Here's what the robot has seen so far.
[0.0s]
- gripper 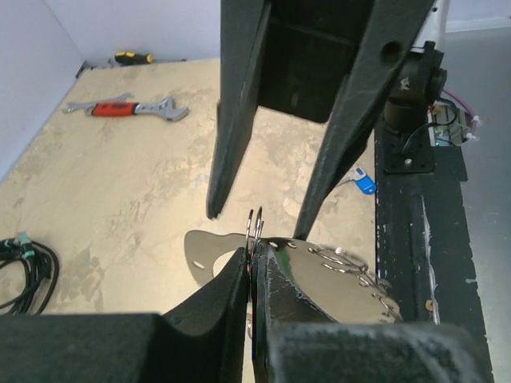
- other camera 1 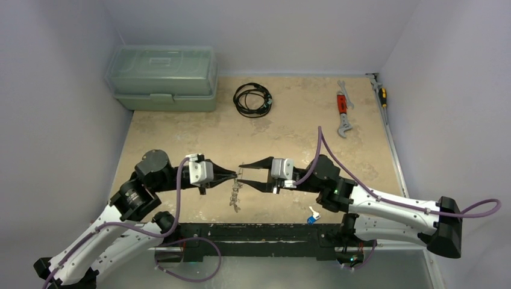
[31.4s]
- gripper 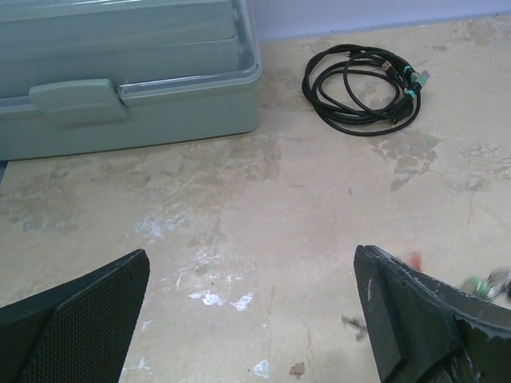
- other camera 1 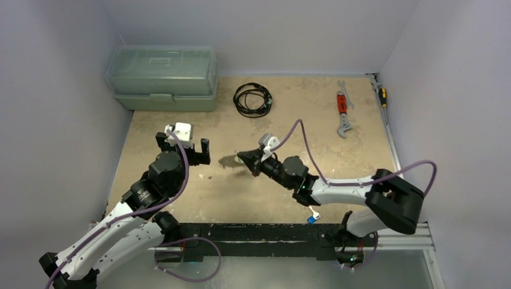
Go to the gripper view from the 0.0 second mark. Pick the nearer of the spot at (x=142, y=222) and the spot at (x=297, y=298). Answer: spot at (x=297, y=298)
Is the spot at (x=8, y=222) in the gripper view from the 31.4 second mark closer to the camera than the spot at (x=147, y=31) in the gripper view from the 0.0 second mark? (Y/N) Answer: Y
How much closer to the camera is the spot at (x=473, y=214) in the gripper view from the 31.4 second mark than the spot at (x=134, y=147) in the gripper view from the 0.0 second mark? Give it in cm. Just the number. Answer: 26.3
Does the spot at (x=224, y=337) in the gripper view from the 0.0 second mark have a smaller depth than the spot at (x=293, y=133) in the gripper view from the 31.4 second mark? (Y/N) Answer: Y
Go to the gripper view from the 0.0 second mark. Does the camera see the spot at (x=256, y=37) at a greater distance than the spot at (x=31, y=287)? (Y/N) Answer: N
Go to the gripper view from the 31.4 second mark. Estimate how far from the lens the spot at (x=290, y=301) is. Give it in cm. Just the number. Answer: 37.3
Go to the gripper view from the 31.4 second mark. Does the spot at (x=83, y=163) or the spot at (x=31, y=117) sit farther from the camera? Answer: spot at (x=83, y=163)
